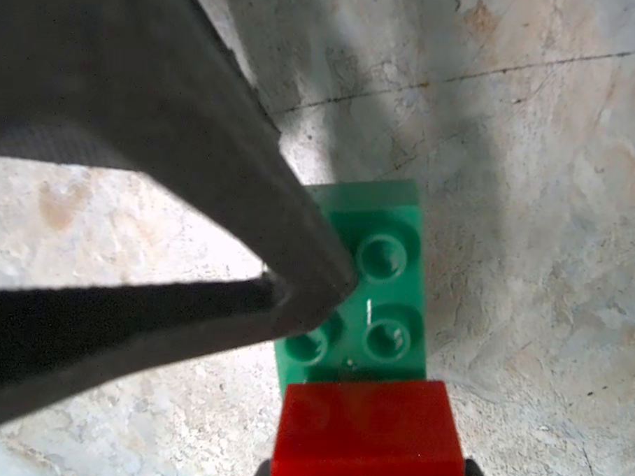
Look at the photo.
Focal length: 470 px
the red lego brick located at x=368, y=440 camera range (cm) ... 8.1
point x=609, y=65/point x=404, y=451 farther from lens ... point x=609, y=65
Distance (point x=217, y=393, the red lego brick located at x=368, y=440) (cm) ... 8.5
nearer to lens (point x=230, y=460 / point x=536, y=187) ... point x=536, y=187
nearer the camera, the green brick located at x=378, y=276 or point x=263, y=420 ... green brick located at x=378, y=276
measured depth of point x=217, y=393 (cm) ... 15.5
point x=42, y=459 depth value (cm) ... 17.4
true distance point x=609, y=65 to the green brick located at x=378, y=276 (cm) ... 7.7
